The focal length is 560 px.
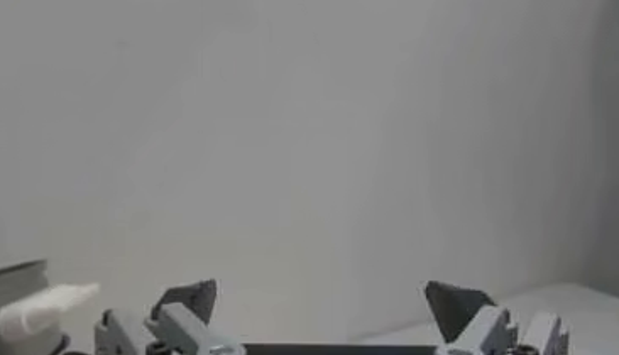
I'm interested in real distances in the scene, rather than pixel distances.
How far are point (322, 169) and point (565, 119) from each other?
348 mm

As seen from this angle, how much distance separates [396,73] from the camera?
723mm

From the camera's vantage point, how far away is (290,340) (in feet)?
2.341

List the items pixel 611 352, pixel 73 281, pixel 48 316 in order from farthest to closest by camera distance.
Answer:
pixel 73 281 → pixel 611 352 → pixel 48 316

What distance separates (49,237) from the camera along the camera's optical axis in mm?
703

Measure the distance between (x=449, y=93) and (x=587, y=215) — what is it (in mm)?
259

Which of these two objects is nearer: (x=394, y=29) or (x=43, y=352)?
(x=43, y=352)

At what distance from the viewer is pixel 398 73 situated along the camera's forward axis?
723mm

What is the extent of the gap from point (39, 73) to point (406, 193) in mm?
500

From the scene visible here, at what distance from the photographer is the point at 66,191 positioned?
70.4cm

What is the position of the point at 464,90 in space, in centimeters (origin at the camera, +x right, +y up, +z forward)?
(20.5, 11.6, 73.8)

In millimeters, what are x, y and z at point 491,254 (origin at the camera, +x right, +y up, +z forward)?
(241, -102, 745)

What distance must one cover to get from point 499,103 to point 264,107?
316 millimetres

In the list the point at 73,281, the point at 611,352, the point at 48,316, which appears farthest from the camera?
the point at 73,281

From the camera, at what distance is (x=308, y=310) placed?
707 mm

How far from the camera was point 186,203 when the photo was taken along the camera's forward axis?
27.73 inches

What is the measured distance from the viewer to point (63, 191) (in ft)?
2.309

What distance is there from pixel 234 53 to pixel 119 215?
0.832 ft

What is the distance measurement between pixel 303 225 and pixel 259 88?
0.182m

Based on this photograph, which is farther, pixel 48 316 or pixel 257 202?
pixel 257 202

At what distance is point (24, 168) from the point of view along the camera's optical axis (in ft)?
2.298

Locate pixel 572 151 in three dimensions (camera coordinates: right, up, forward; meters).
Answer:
(0.361, 0.037, 0.766)

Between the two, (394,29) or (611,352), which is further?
(394,29)
